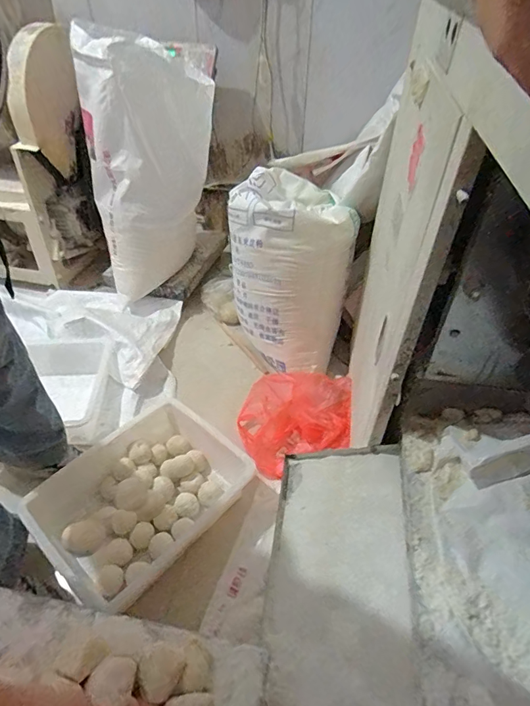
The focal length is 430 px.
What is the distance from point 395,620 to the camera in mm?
556

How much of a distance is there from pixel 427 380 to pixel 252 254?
2.007 ft

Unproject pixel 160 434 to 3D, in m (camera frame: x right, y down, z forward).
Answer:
(-0.265, 0.206, 1.083)

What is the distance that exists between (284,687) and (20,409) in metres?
0.698

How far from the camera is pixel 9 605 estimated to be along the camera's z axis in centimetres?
54.5

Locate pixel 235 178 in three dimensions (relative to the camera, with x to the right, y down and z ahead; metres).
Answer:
(-0.117, -0.695, 1.698)

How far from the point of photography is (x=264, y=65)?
4.573 ft

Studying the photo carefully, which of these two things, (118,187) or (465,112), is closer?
(465,112)

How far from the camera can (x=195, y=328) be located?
57.13 inches

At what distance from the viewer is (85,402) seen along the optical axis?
47.81 inches

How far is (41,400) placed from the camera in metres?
0.904

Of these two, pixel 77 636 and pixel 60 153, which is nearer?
pixel 77 636

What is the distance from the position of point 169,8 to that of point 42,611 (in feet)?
5.292

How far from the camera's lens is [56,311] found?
1419 mm

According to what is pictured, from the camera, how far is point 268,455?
1.100 meters

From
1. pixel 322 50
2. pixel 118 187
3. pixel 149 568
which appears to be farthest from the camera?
pixel 322 50

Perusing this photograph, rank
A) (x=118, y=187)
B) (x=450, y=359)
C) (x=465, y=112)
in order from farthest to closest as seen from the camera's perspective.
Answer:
1. (x=118, y=187)
2. (x=450, y=359)
3. (x=465, y=112)

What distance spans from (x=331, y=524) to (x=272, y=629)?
0.568 feet

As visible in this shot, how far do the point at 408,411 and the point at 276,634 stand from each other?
0.388 metres

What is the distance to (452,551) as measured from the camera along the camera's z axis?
544mm

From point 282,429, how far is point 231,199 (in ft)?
1.995

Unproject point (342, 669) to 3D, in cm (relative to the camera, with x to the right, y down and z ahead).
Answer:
(9.9, 40.7, 54.9)

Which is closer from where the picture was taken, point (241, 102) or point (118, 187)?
point (118, 187)
